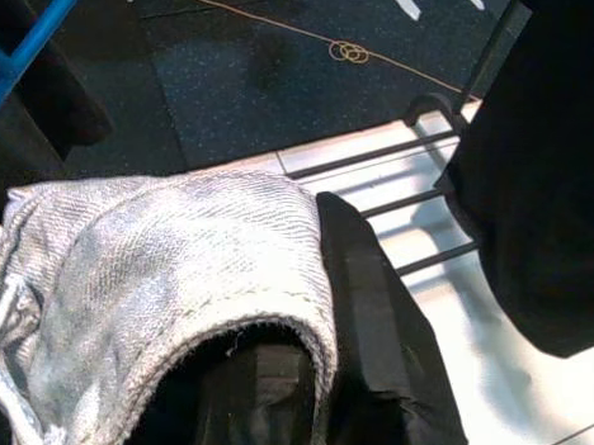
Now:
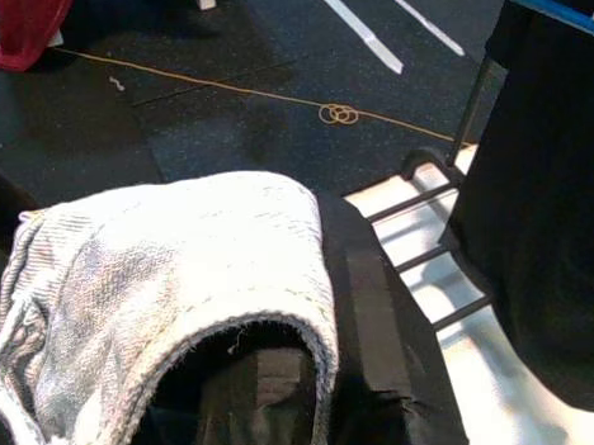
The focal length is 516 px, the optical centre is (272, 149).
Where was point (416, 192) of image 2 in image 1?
[417, 136]
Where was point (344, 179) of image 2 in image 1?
[347, 116]
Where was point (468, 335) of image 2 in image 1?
[449, 279]
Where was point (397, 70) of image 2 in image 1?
[414, 16]
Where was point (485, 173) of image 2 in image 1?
[494, 117]
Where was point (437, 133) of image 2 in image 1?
[445, 84]
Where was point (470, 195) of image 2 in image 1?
[474, 140]
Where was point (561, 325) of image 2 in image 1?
[546, 273]
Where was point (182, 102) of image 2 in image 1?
[190, 20]
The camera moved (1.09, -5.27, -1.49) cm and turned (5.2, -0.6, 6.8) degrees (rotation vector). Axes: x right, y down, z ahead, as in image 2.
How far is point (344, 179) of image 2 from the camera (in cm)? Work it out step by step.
Same point in image 1: (347, 116)
Lens distortion: small
With the camera's turn undone = (347, 116) rotated by (-5.2, 0.6, -6.8) degrees = (351, 154)
Shift in y = 154 − 179 = -25 px
Pixels from centre = 154 − 149 = 5 px
Depth = (focal length × move down − pixels from centre × move ahead) / shift = (516 × (-5.27) − 5 × (-1.49)) / (-25) = (-2719.32 − (-7.45)) / (-25) = -2711.87 / (-25) = 108.5 cm
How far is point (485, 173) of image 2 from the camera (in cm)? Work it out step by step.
Same point in image 1: (494, 117)
Lens distortion: small
With the camera's turn undone = (494, 117) rotated by (-5.2, 0.6, -6.8) degrees = (497, 137)
Shift in y = 137 − 173 = -36 px
Pixels from centre = 137 − 149 = -12 px
Depth = (focal length × move down − pixels from centre × move ahead) / shift = (516 × (-5.27) − (-12) × (-1.49)) / (-36) = (-2719.32 − 17.88) / (-36) = -2737.2 / (-36) = 76.0 cm
